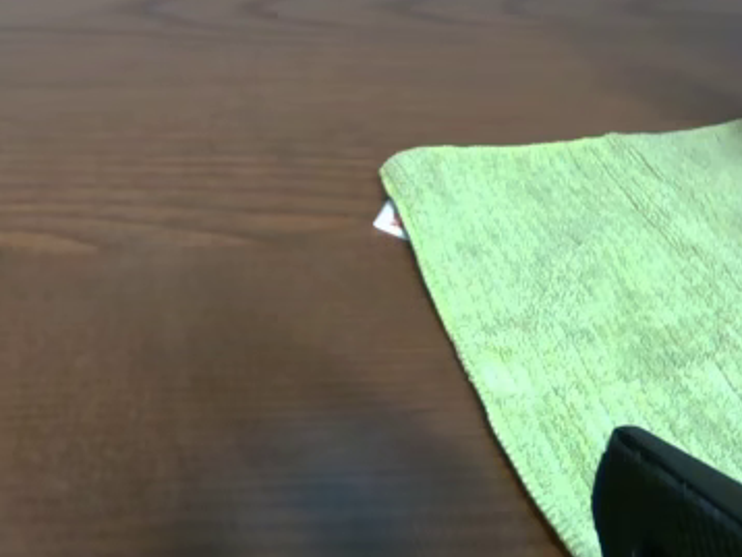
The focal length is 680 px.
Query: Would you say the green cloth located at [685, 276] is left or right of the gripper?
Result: Right.
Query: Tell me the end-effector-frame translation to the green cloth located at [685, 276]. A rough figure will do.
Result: Right 8 inches, then down 4 inches, then forward 8 inches.
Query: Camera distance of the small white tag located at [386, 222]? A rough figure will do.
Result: 13 inches.
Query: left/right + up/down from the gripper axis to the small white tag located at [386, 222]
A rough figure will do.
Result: Right 2 inches, then down 3 inches.
